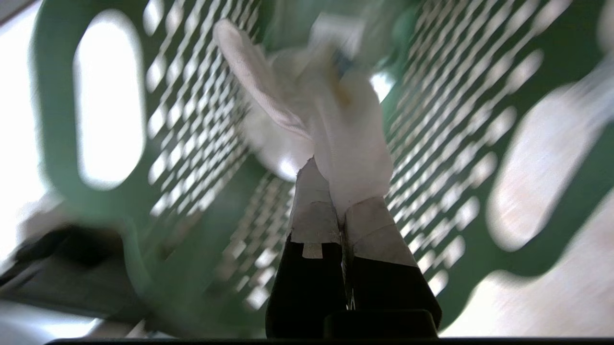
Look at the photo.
What's the camera's distance to the spot at [25, 22]? 18.8 inches
From the camera's point of view, how much farther is the spot at [91, 234] than the spot at [103, 298]? 7.9 inches
Please determine how far apart the spot at [34, 276] and the spot at [91, 234] are. 9.2 inches
At what distance from the camera does the spot at [87, 312] appear? 15.4 inches
In this picture, how far from the camera is the spot at [34, 276]? 15.8 inches
How far is the spot at [93, 323] from where the picture was taken? 15.2 inches
What's the z-distance of the spot at [116, 303] from the camera? 16.7 inches
